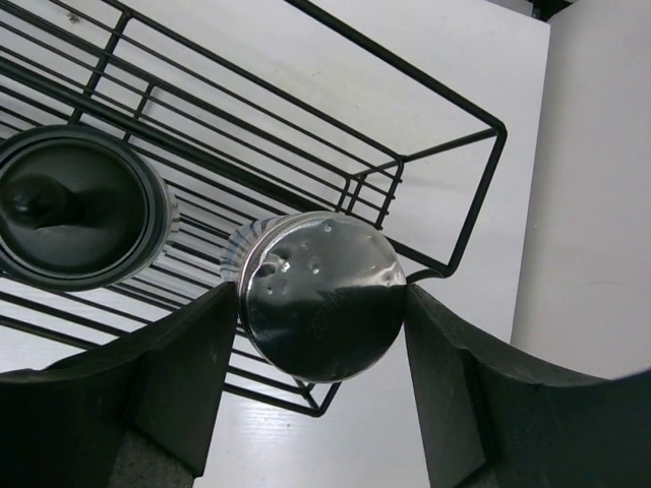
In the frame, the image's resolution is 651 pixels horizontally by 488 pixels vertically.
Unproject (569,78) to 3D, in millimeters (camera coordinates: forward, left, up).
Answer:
(498, -296, 205)

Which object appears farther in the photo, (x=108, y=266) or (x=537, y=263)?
(x=537, y=263)

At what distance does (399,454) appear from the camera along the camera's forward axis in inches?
18.63

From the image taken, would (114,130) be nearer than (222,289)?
No

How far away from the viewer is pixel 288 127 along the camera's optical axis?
0.416 metres

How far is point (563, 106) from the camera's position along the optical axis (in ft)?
1.643

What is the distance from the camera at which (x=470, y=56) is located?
480 millimetres

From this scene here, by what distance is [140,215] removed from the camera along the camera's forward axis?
5.94 inches

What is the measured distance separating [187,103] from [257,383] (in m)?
0.291

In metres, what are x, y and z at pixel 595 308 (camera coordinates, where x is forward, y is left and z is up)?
(0.422, -0.279, -0.072)

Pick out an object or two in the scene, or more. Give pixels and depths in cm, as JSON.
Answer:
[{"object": "black cap", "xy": [76, 208], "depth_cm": 13.3}]

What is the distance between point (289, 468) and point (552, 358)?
32.7 cm

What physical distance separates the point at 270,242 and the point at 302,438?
0.373 m

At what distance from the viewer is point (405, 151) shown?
45.8cm

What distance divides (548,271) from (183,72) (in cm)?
46.9

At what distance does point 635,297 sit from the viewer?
38.4 cm

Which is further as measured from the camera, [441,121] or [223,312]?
[441,121]

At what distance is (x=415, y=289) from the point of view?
0.137m
